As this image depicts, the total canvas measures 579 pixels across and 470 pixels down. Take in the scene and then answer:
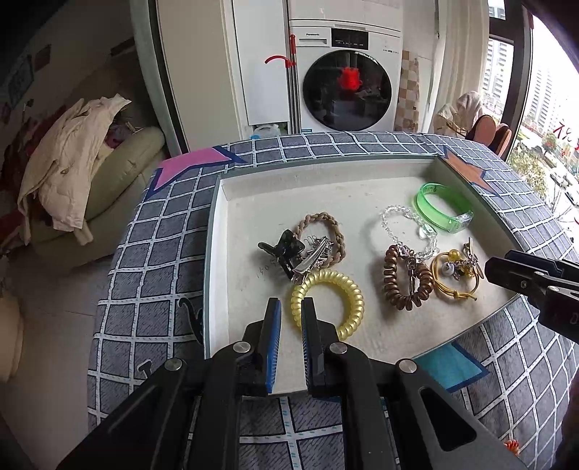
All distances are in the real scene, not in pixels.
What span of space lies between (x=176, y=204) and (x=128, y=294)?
5.27 inches

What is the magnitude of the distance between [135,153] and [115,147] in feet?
0.602

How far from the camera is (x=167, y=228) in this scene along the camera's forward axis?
23.3 centimetres

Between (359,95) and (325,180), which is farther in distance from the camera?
(359,95)

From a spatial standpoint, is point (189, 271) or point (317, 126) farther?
point (317, 126)

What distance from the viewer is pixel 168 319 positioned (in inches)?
6.32

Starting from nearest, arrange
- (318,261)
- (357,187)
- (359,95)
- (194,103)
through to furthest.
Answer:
(318,261), (357,187), (194,103), (359,95)

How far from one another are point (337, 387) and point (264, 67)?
1.251 meters

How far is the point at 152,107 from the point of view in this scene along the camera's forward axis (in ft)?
2.468

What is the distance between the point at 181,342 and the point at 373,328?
145 millimetres

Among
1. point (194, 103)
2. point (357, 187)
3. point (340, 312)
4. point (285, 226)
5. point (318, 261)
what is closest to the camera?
point (340, 312)

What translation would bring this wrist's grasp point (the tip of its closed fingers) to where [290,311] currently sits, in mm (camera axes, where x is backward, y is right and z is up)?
(-26, -1, -12)

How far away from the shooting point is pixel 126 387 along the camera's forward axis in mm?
119

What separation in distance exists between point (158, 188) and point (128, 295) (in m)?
0.183

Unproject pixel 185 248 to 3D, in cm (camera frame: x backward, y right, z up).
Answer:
(-20.9, -10.8, -0.1)

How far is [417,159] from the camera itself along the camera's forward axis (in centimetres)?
24.5

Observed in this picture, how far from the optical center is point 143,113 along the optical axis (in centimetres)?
75.2

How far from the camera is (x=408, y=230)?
0.657 ft

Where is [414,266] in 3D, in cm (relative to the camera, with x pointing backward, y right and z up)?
(-15.5, 9.5, -1.5)

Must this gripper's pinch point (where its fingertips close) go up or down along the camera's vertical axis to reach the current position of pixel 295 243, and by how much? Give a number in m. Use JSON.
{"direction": "up", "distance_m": 0.038}

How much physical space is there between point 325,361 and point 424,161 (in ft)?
0.940

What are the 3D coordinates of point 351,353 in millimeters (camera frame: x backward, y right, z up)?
(-74, 22, -39)

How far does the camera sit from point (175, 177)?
304mm

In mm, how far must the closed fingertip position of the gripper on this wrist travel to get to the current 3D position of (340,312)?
43

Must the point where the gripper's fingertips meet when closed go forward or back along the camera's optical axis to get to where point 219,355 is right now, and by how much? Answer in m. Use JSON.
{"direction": "back", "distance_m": 0.057}

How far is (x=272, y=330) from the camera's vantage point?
0.301ft
